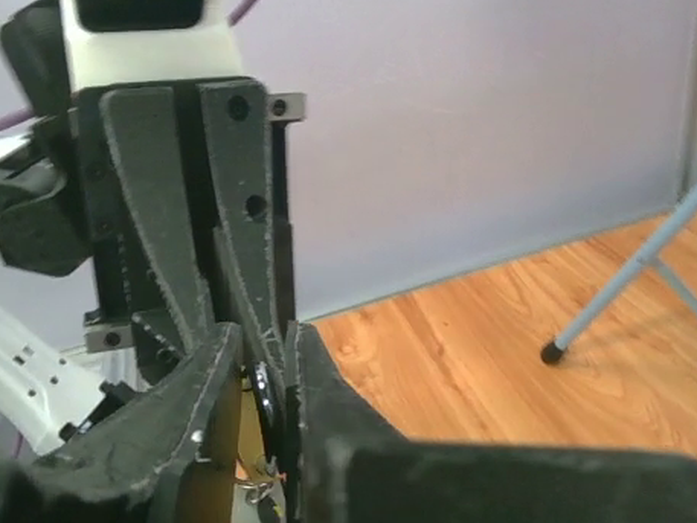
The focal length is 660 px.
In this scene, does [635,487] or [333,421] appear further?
[333,421]

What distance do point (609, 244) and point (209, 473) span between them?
0.795 m

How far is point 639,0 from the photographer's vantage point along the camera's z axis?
79.3 cm

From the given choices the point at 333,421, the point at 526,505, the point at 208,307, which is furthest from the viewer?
the point at 208,307

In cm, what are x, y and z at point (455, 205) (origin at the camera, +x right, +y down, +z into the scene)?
(13.4, -7.2, 85.6)

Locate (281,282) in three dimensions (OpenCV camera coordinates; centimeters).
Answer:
(-2.3, 0.7, 22.4)

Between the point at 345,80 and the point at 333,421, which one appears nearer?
the point at 333,421

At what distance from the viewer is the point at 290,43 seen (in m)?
0.695

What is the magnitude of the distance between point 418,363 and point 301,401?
24.21 inches

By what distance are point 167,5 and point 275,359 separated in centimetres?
11.7

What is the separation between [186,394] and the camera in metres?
0.098

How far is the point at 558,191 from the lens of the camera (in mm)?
893

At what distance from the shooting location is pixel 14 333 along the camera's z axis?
467 mm

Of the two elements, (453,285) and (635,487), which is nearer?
(635,487)

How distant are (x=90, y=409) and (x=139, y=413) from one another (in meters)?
0.427

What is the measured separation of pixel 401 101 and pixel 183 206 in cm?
60.6

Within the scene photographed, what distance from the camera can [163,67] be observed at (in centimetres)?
20.8

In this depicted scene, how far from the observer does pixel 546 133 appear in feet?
2.767

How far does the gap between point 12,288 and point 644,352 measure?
68.7 centimetres

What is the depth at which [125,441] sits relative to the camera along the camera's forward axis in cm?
7.8

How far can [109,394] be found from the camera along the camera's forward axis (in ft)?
1.589

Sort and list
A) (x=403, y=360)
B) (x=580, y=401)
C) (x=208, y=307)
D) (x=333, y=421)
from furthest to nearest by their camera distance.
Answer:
(x=403, y=360)
(x=580, y=401)
(x=208, y=307)
(x=333, y=421)

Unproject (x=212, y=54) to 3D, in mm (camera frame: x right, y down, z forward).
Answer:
(-46, -70, 216)
